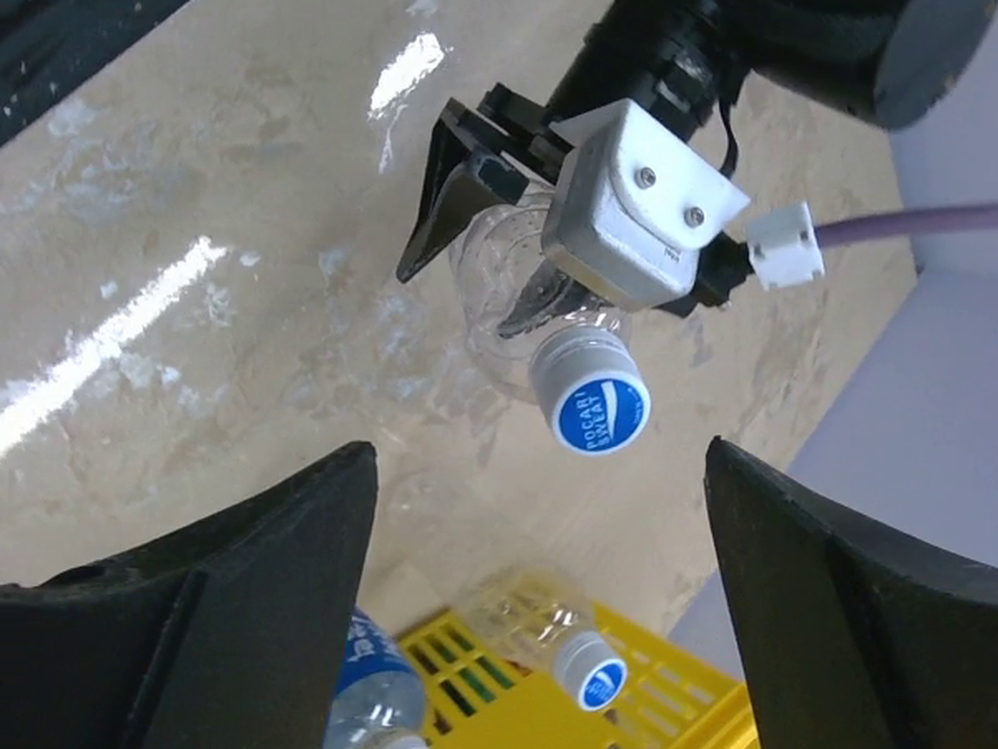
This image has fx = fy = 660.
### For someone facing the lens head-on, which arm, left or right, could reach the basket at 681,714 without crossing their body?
left

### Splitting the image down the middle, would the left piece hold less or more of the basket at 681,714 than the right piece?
less

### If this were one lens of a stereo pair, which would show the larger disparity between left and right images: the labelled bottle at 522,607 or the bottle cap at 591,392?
the bottle cap

